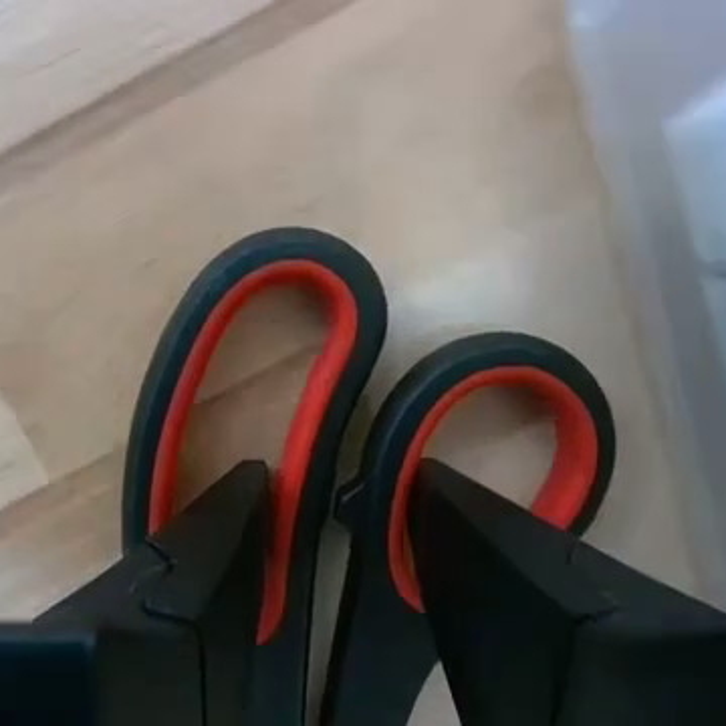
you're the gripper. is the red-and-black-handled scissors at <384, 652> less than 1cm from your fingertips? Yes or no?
No
